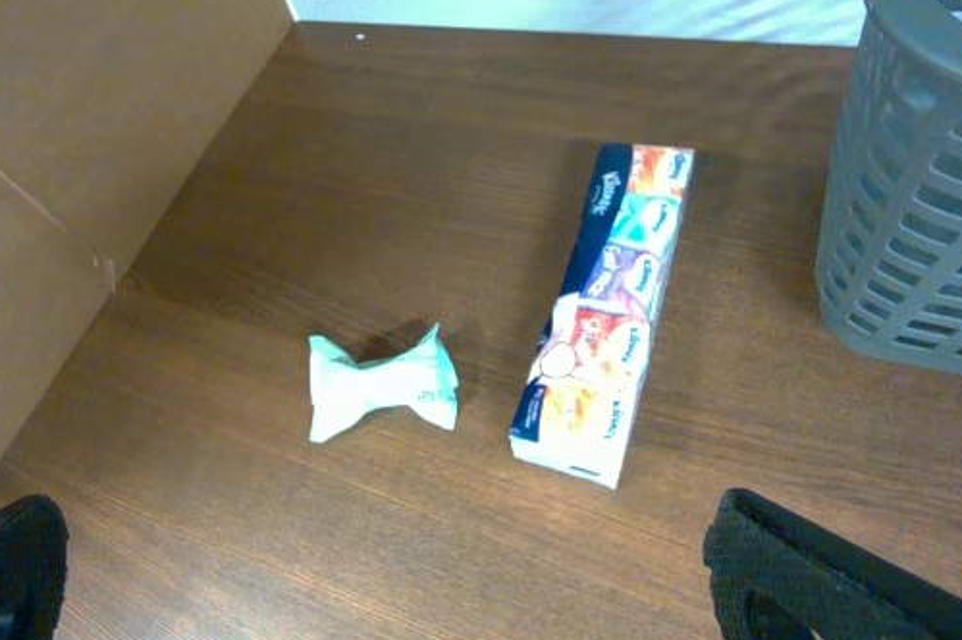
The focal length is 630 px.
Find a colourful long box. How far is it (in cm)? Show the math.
Location: (569, 432)
Edges: (561, 295), (656, 320)
Size in the image = √((656 − 561)² + (320 − 295)²) = 98 px
Physical size ≈ 6.7 cm
Depth = focal length × physical size / size in the image = 630 × 6.7 / 98 = 43.1 cm
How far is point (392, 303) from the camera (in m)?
0.559
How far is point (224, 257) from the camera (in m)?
0.642
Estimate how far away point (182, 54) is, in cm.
67.0
